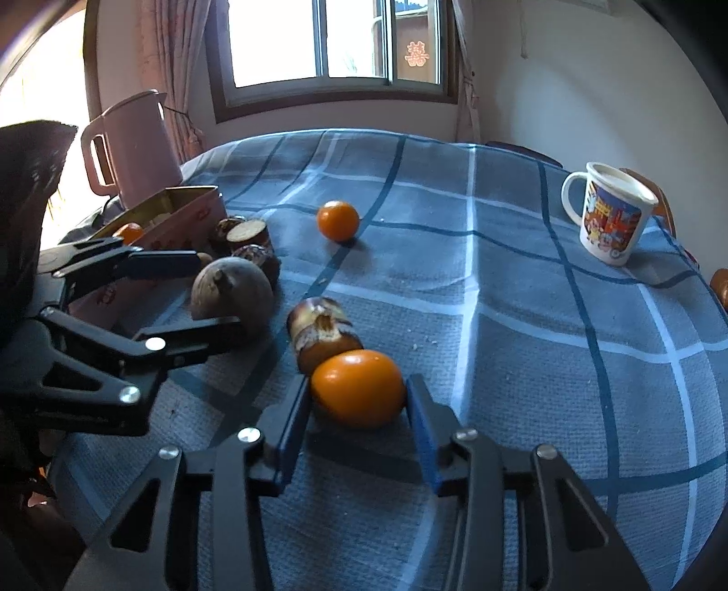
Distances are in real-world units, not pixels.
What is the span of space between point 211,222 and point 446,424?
27.3cm

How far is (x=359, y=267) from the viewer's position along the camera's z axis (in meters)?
0.208

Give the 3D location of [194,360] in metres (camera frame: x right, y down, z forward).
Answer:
(-0.068, 0.021, 0.102)

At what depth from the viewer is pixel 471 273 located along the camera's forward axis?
18.8cm

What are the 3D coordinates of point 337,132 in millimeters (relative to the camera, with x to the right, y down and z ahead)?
(-29, -285, 378)

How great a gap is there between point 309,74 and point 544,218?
1485 mm

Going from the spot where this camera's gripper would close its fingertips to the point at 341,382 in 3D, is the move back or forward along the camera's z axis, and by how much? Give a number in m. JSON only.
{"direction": "back", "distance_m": 0.025}

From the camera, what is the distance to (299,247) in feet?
0.756

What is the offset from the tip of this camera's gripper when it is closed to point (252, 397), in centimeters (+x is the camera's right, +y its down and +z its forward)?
(-5.4, 0.8, 0.3)

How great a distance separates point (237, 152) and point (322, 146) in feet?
0.558

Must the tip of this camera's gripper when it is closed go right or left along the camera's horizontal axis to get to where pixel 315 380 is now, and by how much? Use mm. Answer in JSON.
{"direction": "left", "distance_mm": 18}

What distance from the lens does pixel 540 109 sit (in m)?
1.415

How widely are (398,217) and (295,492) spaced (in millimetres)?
248

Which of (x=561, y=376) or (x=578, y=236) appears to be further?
(x=578, y=236)

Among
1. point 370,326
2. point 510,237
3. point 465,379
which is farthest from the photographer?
point 510,237

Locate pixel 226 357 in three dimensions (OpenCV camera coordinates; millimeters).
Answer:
(-76, 27, 150)

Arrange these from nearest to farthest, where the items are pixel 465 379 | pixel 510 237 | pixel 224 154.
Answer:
1. pixel 465 379
2. pixel 510 237
3. pixel 224 154

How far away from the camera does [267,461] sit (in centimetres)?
6.7

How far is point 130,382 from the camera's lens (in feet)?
0.233

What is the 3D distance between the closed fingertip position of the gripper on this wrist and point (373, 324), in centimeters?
4.8

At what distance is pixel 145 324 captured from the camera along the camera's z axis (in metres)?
0.171

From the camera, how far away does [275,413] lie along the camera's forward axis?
8.7 cm

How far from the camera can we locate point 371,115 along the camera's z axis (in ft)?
4.492

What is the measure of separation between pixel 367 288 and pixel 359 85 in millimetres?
1703

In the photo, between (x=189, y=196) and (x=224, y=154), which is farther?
(x=224, y=154)

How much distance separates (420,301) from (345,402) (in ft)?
0.322
